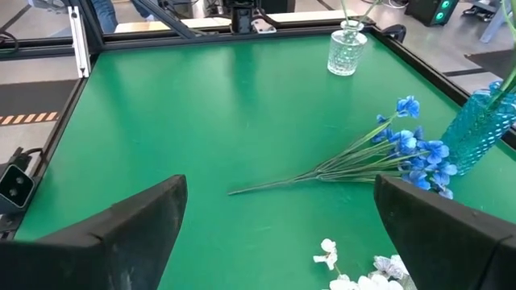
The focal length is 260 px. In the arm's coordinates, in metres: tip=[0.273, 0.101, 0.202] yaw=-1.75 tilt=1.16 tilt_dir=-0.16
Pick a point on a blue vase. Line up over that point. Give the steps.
Blue vase: at (482, 122)
Going straight down, the gripper lands: below the picture
Offset right in the picture ≈ 0.264 m
Offset up in the picture ≈ 0.186 m
Picture right, in the arm's axes = (cos(yaw), sin(yaw)) = (cos(-1.75), sin(-1.75)) = (-0.178, -0.984)
Picture up, in the arm's axes = (-sin(yaw), cos(yaw)) = (0.984, -0.178)
Move = offset right × picture right + offset up × picture up = 0.264 × (-0.178, -0.984) + 0.186 × (0.984, -0.178) = (0.136, -0.293) m
New position = tip + move = (0.273, 0.101) + (0.136, -0.293) = (0.409, -0.192) m
Length of the move = √(0.136² + (-0.293)²) = 0.323 m
Lined up already (within 0.02 m)? 0.323 ≥ 0.02, so no
